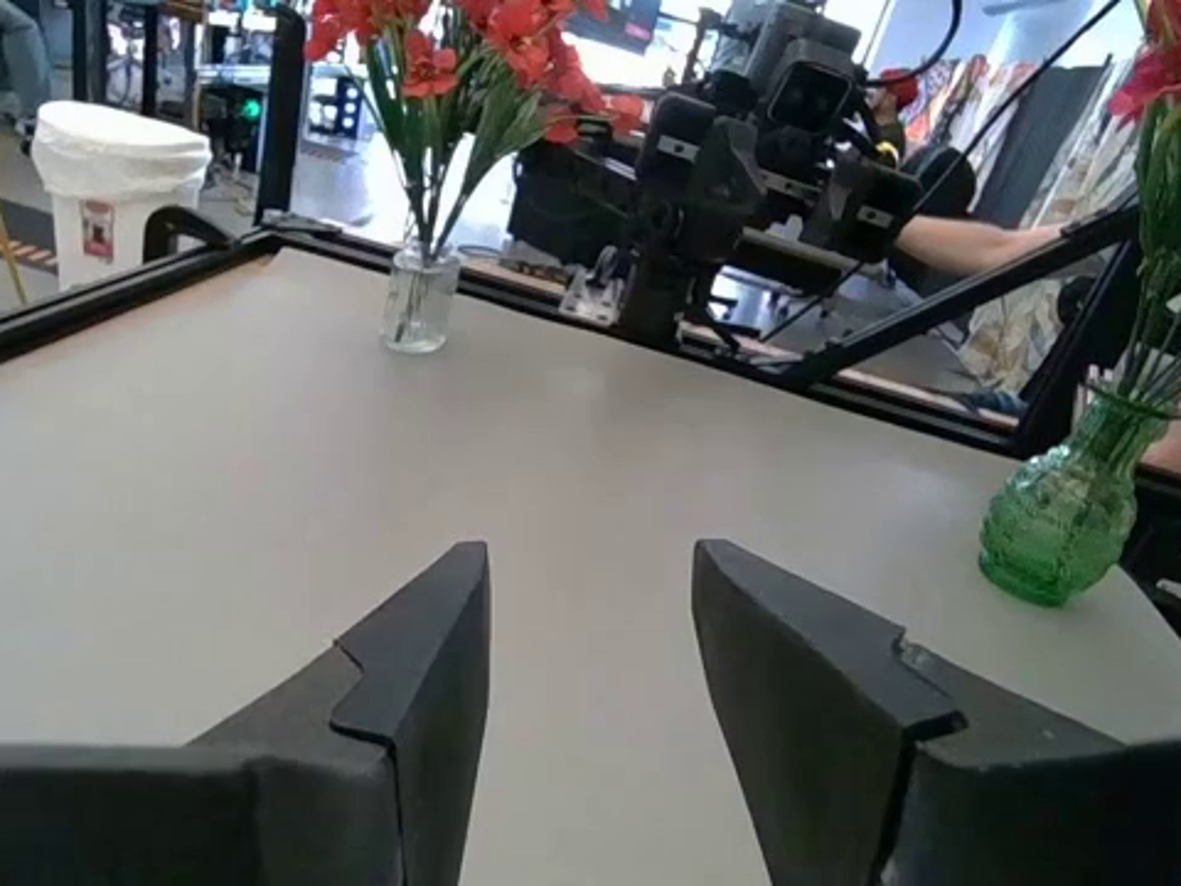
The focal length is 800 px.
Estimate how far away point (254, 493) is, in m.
0.393
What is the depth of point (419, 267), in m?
0.592
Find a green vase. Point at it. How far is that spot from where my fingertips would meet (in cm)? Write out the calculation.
Where the fingertips would meet: pixel (587, 590), depth: about 11.0 cm
Green vase: pixel (1061, 513), depth: about 46.6 cm
Forward = object depth - fingertip depth = 46.6 - 11.0 = 35.6 cm
Right of the fingertips: about 31.3 cm
Down from the fingertips: about 1.7 cm
Total distance = sqrt(forward^2 + right^2 + down^2) = sqrt(35.6^2 + 31.3^2 + 1.7^2) = 47.4 cm
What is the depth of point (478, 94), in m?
0.496
